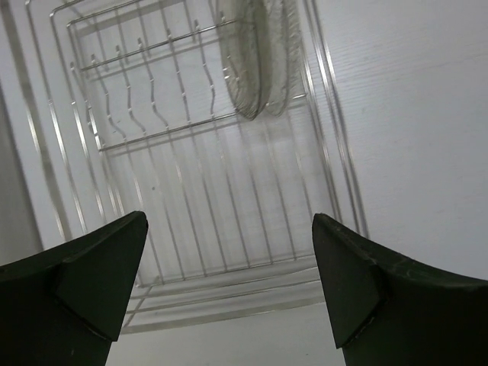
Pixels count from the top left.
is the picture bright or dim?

pretty dim and greyish

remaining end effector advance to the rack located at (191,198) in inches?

6.4 inches

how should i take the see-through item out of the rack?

grip it gently by the edge and lift it straight up so it doesn't knock against the wires.

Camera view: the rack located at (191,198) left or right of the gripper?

left

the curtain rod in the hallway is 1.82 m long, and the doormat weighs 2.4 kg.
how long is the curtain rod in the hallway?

the curtain rod is 1.82 m long.

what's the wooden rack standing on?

it's a metal wire rack, on a pale surface

